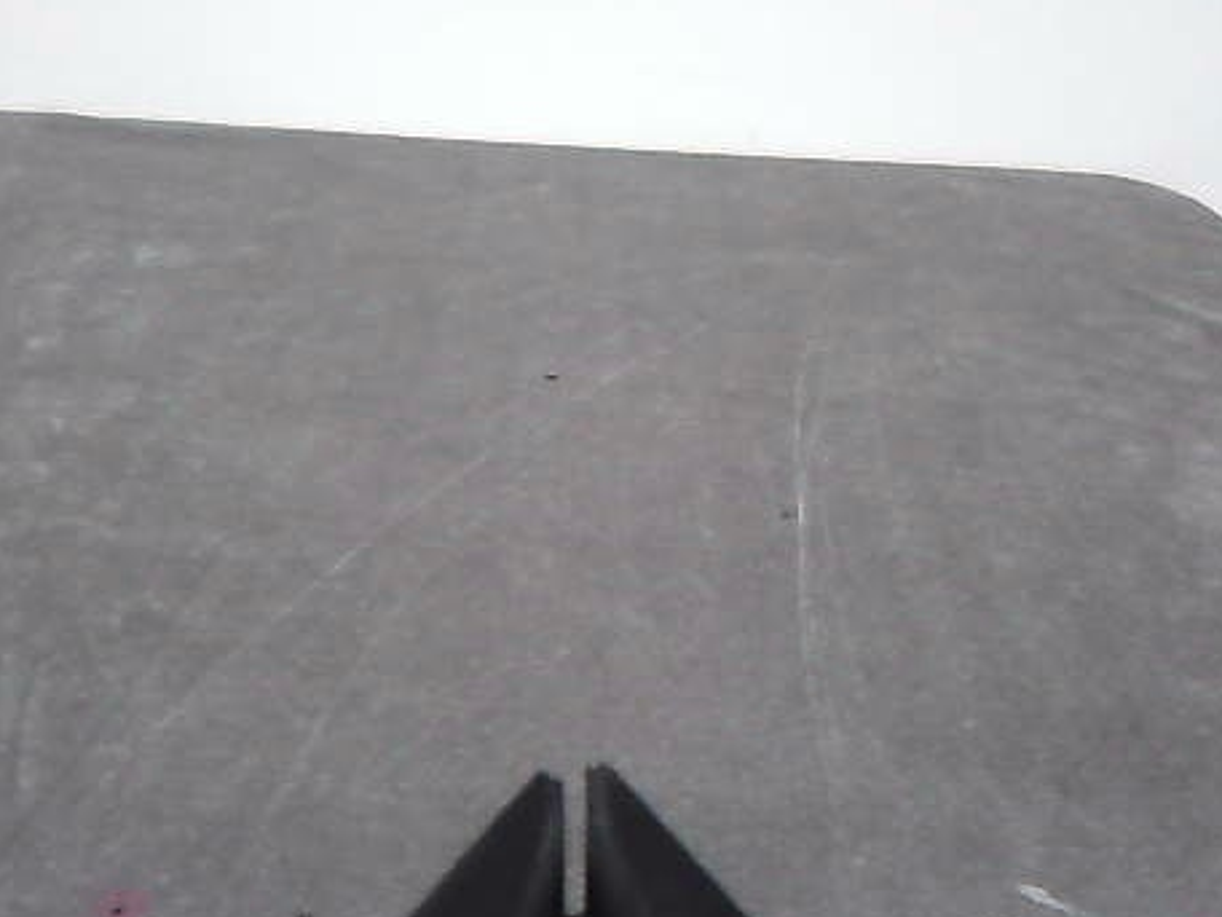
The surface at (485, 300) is 0.0 centimeters above the work surface.
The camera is 20.7 centimeters above the work surface.
